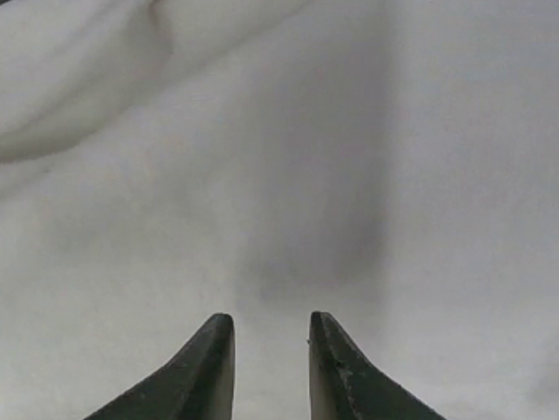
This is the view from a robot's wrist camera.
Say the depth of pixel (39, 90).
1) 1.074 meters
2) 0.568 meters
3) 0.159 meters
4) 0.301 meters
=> 3
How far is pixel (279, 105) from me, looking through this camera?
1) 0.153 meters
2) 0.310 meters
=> 1
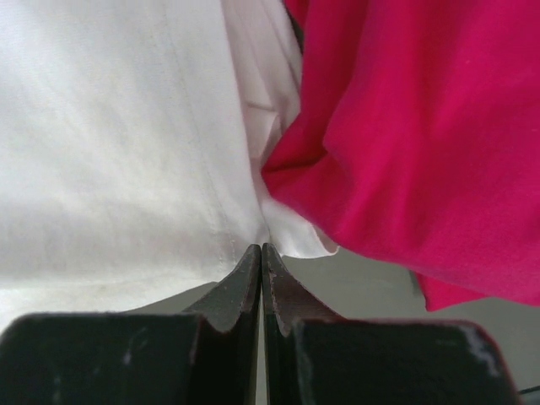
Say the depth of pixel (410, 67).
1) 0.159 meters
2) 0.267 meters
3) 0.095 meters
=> 3
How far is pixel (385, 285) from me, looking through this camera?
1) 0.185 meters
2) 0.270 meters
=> 1
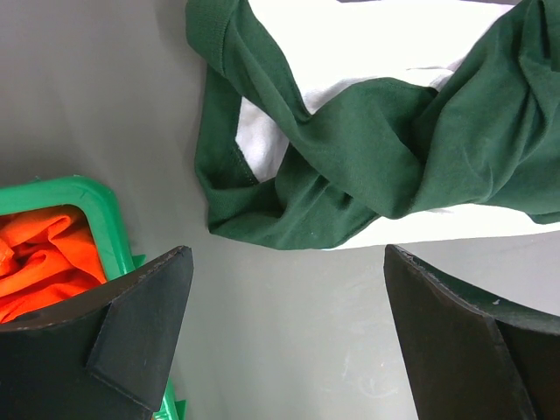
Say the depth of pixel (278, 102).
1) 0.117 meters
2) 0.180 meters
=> 2
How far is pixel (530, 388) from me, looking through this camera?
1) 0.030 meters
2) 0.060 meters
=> 2
